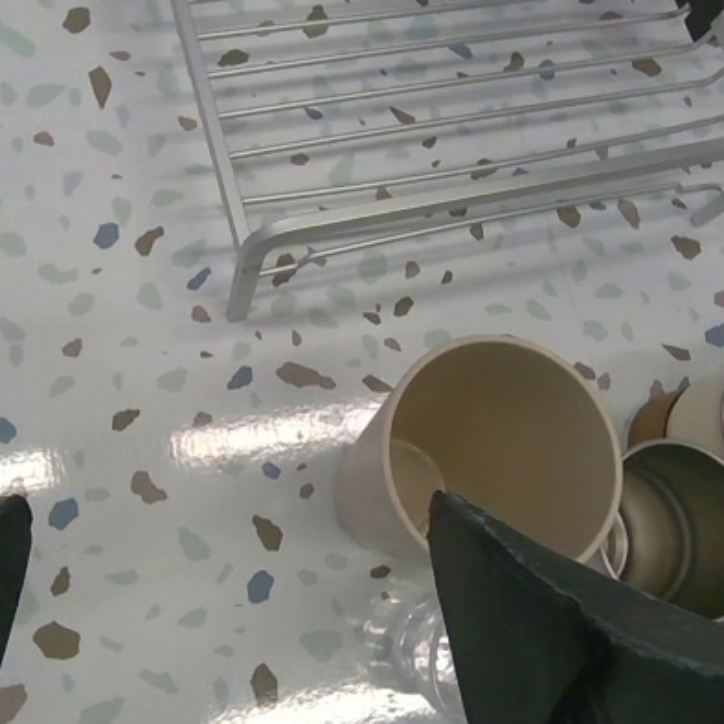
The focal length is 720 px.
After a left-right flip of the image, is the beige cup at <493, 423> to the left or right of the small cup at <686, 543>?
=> right
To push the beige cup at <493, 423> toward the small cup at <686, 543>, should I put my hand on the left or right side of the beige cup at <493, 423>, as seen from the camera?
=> left
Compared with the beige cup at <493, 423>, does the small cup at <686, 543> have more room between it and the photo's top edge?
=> yes
